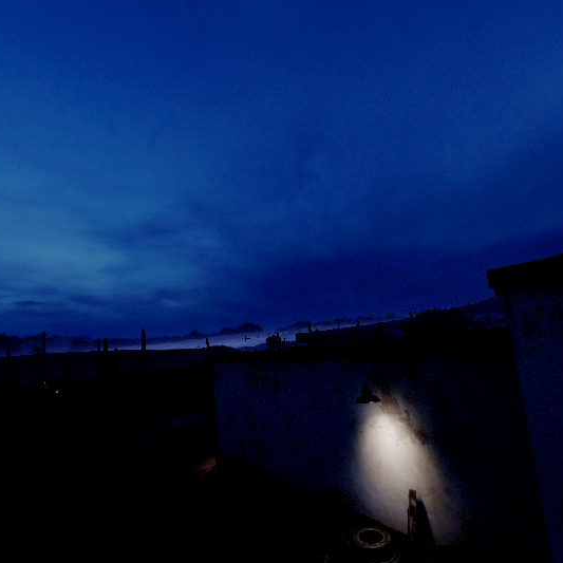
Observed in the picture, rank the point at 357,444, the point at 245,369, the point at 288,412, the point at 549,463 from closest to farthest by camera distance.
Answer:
1. the point at 549,463
2. the point at 357,444
3. the point at 288,412
4. the point at 245,369

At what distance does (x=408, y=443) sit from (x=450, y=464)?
79 centimetres

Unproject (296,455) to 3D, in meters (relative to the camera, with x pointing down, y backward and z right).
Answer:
(4.58, -8.61, 0.40)

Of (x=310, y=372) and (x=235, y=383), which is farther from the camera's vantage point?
(x=235, y=383)

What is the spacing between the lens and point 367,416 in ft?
22.2

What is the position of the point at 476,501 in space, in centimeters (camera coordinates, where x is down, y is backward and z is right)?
(340, -497, 301)

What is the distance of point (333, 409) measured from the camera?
298 inches

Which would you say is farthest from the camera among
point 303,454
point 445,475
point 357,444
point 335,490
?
point 303,454

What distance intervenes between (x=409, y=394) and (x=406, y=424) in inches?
22.1

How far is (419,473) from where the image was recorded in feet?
18.9

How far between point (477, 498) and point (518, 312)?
3529 mm

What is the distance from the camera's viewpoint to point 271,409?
9576 mm

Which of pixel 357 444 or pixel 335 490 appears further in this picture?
pixel 335 490

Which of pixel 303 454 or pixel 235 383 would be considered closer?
pixel 303 454

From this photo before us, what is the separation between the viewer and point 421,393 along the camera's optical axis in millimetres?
5788

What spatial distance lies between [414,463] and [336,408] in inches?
79.7

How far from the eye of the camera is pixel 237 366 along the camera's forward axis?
11339 millimetres

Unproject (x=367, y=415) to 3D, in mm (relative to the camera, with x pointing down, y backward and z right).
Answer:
(2775, -6761, 1764)

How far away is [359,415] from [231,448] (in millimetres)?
6432

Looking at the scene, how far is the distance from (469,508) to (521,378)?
3235 mm

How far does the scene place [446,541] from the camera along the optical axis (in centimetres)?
532

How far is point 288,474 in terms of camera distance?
884cm

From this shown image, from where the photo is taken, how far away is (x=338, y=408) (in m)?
7.43
